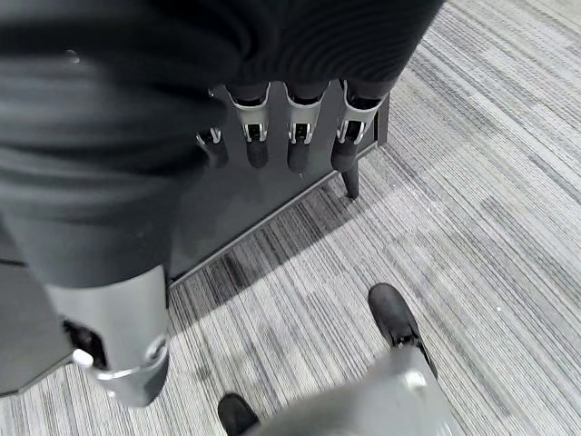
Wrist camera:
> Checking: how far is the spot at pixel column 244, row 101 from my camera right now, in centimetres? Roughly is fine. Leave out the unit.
14
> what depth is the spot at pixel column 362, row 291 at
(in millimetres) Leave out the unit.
579
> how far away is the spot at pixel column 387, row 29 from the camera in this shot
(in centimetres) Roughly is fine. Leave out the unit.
7
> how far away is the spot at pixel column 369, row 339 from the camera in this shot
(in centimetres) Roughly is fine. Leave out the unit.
55
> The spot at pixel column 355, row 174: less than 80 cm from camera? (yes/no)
yes
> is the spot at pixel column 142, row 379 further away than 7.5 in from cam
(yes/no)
no
